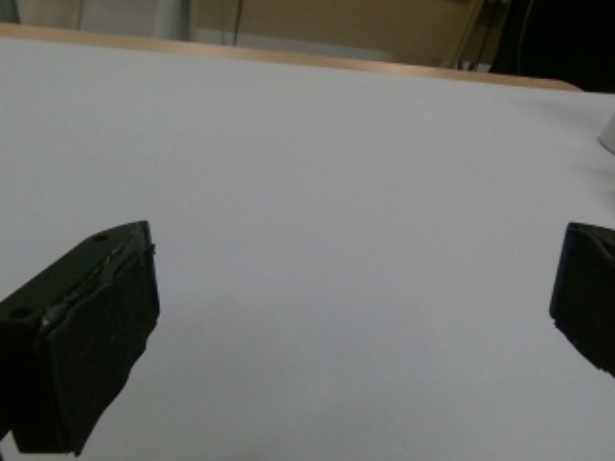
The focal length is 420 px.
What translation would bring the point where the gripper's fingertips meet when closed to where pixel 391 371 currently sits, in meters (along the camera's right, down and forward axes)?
(0.022, 0.054, 0.055)

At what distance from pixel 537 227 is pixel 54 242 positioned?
10.84 inches

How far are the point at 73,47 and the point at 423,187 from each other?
0.29 meters

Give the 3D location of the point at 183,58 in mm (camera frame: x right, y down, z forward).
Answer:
(-106, -147, 356)

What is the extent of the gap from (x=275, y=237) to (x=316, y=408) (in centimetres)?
8.9

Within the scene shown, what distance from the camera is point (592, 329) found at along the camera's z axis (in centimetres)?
8.2

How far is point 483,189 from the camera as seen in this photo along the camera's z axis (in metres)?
0.29

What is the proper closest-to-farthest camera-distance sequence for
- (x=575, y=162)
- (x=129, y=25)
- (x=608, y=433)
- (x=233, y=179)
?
(x=608, y=433) → (x=233, y=179) → (x=575, y=162) → (x=129, y=25)

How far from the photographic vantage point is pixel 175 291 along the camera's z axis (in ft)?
0.57

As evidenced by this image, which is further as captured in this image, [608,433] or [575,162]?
[575,162]

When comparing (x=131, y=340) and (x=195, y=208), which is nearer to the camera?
(x=131, y=340)

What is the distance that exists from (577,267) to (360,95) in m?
0.32

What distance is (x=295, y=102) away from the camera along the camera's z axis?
0.34m

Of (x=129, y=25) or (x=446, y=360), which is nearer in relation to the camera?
(x=446, y=360)

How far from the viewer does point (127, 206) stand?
0.20m

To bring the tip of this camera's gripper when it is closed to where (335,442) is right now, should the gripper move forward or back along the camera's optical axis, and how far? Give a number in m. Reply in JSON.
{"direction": "forward", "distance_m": 0.029}

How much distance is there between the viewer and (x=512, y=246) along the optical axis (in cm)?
24.8

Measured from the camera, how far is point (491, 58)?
1.88m

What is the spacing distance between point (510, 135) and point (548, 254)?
0.17 m

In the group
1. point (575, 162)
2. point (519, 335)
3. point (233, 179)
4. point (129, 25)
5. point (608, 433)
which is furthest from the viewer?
point (129, 25)

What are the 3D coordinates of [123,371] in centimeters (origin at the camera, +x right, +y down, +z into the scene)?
(-3.4, 2.6, 7.7)

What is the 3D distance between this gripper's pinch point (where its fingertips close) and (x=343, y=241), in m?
0.11

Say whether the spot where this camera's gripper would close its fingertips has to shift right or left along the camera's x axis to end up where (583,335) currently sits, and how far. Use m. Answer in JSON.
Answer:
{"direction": "right", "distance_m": 0.046}

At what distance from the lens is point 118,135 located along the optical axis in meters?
0.25

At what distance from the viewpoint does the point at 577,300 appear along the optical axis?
85 mm

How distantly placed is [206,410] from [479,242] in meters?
0.18

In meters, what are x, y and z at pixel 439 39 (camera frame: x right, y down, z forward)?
(0.582, -0.846, 1.832)
